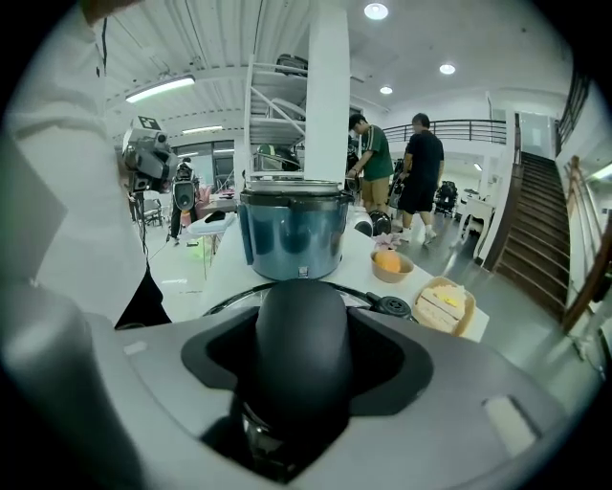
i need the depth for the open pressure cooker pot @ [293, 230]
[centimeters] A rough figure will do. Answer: 25 cm
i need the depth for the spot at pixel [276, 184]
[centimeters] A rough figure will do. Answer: 23 cm
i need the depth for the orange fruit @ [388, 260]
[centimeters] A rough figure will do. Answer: 33 cm
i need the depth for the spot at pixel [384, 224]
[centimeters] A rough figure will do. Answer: 139 cm
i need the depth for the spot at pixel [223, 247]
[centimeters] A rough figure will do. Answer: 48 cm
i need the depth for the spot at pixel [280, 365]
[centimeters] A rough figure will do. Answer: 7 cm
